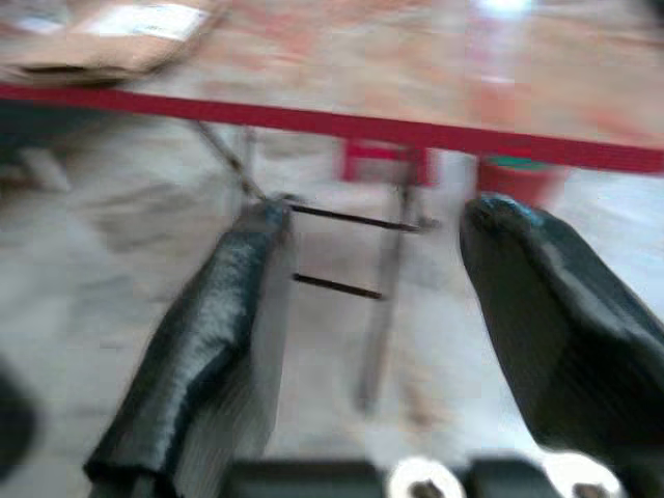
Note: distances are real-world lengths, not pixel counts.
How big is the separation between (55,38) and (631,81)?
1.616 ft

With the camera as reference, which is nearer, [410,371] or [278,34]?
[278,34]

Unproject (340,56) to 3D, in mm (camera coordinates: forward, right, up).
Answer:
(355, 12, 157)

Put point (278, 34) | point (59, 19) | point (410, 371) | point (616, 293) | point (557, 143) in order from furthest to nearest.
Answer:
point (410, 371) → point (59, 19) → point (278, 34) → point (557, 143) → point (616, 293)

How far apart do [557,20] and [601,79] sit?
0.133 m

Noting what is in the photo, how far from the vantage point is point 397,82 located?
1.016 ft

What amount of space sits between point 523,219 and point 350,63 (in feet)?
0.991

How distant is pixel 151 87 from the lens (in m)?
0.339

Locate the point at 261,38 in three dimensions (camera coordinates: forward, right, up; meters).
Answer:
(0.407, -0.062, 0.196)

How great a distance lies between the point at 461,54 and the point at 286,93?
14.9 centimetres

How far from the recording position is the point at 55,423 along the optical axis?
2.886 feet

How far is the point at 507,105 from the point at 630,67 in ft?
0.366

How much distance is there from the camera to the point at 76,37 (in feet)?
1.330

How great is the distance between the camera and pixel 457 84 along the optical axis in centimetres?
29.9

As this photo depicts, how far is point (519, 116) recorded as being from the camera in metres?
0.260

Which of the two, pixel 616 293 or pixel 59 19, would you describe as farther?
pixel 59 19

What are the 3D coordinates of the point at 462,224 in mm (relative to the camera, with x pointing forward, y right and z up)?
(100, 32, 4)

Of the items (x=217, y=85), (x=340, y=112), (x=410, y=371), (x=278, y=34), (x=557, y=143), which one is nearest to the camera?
(x=557, y=143)

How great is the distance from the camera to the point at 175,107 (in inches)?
12.85

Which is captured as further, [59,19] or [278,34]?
[59,19]

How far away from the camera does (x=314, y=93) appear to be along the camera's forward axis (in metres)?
0.306

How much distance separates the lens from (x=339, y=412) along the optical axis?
84.5 cm

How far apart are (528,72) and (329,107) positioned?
0.152m
